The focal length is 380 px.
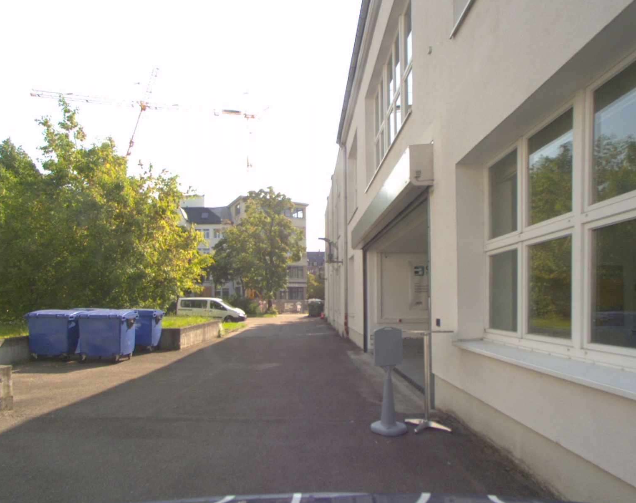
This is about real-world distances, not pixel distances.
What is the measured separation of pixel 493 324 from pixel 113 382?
7.28 metres

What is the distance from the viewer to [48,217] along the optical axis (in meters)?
14.2

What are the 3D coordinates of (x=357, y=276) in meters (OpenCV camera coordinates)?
(1.33, 0.90, 13.00)

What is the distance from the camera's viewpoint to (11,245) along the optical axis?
12382mm

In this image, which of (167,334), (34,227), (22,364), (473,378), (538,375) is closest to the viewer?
(538,375)

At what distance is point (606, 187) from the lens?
9.59 ft

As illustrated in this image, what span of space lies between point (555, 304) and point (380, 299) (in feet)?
21.1

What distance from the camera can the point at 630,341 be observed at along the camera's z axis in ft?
17.5

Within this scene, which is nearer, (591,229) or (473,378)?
(591,229)

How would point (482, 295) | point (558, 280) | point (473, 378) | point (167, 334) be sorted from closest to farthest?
1. point (473, 378)
2. point (482, 295)
3. point (558, 280)
4. point (167, 334)

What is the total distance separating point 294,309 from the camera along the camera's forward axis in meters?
52.8

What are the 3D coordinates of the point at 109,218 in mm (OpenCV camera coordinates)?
(-7913, -1186, 14244)

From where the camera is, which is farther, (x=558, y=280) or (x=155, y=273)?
(x=155, y=273)

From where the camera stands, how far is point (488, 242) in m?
4.58

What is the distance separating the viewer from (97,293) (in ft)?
47.3

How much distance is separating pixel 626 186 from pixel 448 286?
2359 mm

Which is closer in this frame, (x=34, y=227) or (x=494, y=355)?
(x=494, y=355)

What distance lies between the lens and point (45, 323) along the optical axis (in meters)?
8.99

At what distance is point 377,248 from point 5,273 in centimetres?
1270

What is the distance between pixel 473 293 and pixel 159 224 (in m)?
12.9

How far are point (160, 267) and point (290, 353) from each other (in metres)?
6.41

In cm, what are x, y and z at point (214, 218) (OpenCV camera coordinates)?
(-2074, -629, 7628)

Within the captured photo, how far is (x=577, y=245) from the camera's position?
303 centimetres
